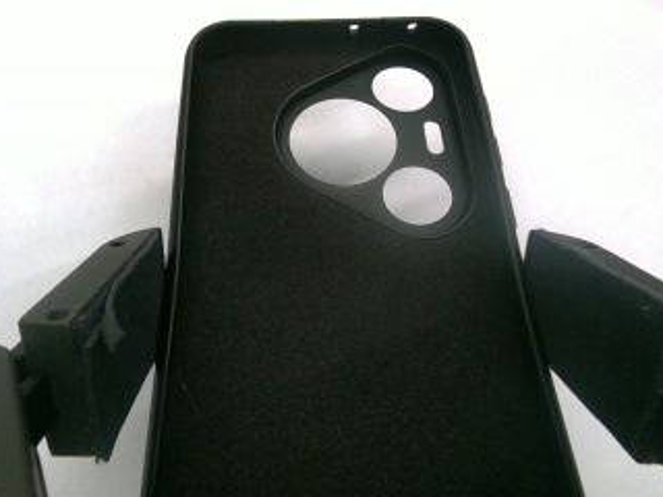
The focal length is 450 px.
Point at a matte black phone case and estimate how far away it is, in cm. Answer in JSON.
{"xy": [353, 377], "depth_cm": 8.4}
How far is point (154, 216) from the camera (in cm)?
15.1
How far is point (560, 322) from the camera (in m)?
0.080
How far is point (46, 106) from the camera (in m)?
0.175
